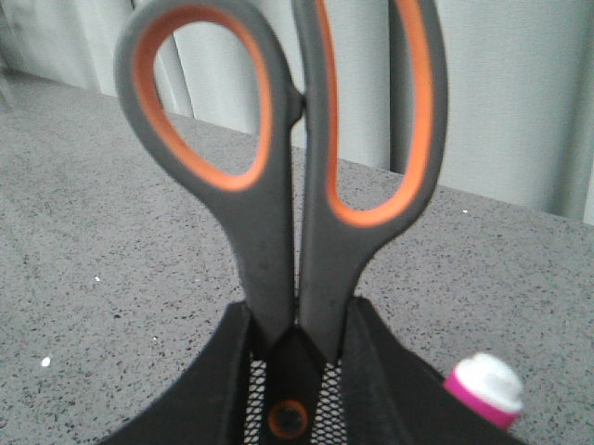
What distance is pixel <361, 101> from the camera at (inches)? Around 15.6 inches.
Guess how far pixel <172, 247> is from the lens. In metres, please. Around 0.339 metres.
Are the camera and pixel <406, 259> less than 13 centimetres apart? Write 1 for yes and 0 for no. 0
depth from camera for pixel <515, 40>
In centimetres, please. Around 30.2 centimetres.
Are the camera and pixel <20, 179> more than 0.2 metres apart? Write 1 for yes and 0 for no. 1
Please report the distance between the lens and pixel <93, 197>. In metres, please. Around 0.411 metres.
